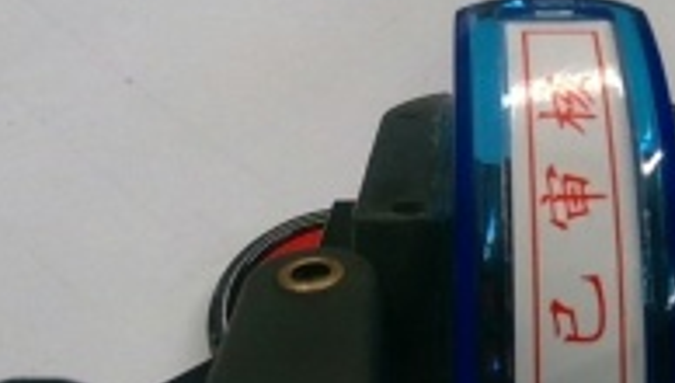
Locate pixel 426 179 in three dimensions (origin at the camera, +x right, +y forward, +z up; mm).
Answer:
(11, 90, 1)

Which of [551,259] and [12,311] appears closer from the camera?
[551,259]

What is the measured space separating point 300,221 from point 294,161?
0.038 metres

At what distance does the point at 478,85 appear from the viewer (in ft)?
0.290

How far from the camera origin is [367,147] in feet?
0.832

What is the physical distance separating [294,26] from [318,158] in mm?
71

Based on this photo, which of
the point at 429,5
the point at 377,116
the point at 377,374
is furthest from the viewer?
the point at 429,5

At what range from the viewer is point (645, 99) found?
0.083 meters

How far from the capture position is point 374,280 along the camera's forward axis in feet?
0.254

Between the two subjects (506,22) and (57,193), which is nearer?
(506,22)

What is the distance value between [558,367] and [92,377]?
0.151 metres

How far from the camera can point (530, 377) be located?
0.077 m

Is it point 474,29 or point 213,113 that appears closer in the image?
point 474,29

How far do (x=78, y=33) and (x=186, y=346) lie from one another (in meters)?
0.140

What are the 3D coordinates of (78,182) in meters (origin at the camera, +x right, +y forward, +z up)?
(-0.075, 0.245, 0.002)

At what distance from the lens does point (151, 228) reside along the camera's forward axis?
0.763 ft

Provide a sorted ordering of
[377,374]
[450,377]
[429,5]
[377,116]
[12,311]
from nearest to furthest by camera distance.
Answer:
[377,374] < [450,377] < [12,311] < [377,116] < [429,5]

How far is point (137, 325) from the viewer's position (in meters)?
0.210

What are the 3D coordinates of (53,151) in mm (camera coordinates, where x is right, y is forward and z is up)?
(-84, 254, 12)

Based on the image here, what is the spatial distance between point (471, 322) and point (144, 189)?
178 mm

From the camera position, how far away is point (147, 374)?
0.656 ft

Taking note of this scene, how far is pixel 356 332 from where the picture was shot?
69 millimetres
